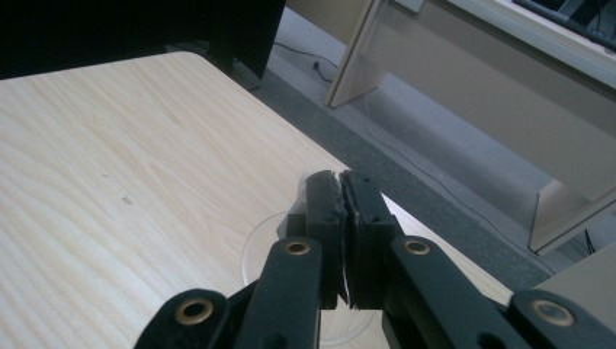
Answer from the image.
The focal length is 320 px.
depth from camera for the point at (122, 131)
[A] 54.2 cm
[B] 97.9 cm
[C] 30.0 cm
C
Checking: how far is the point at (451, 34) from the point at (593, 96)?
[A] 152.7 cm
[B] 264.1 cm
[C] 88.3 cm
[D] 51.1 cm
D
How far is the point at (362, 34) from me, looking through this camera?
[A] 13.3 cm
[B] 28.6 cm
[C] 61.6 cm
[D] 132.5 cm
D
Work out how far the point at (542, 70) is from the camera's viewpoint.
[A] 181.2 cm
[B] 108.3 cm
B
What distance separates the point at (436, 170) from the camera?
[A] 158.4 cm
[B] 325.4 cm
A
